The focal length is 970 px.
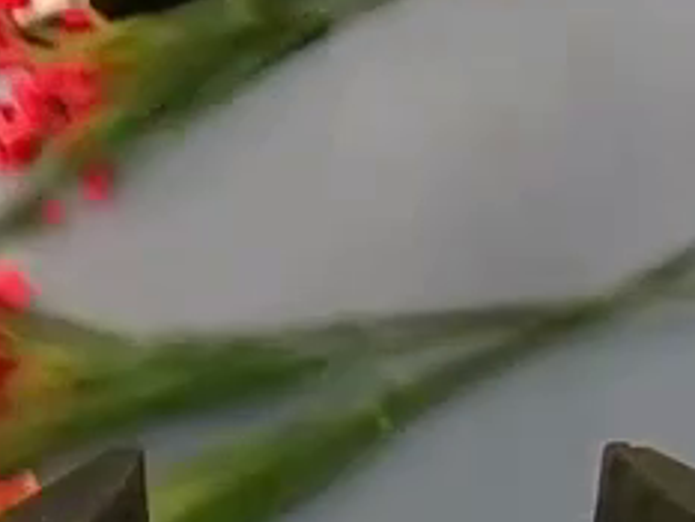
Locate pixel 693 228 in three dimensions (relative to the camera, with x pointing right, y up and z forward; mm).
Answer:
(116, 11, 333)

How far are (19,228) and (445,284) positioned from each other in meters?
0.218

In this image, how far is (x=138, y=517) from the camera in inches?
3.79

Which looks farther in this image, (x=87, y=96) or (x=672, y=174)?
(x=87, y=96)

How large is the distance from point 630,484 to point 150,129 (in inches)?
15.70

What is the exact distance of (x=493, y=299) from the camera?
0.340 m

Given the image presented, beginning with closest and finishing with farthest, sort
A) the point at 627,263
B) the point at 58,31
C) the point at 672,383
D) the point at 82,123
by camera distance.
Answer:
the point at 672,383 < the point at 627,263 < the point at 82,123 < the point at 58,31

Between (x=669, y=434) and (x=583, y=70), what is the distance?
6.65 inches

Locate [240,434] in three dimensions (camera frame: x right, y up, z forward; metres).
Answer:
(-0.038, -0.060, 0.332)

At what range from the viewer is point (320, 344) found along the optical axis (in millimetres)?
338

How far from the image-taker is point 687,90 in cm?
37.5

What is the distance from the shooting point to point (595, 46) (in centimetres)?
40.7

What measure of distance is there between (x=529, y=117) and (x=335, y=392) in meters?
0.141

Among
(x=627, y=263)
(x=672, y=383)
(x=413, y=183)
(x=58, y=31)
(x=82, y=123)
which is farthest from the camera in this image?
(x=58, y=31)

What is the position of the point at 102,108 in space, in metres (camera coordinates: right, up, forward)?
(-0.117, 0.072, 0.457)

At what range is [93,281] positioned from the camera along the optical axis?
0.412 metres

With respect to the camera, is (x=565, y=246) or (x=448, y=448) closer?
(x=448, y=448)

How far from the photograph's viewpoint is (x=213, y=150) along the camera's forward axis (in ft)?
1.453

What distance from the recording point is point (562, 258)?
0.342 m

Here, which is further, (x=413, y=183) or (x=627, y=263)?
(x=413, y=183)

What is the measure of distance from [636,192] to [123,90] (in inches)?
9.50

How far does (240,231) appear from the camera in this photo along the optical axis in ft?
1.325

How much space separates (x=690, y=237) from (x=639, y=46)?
10.3 cm
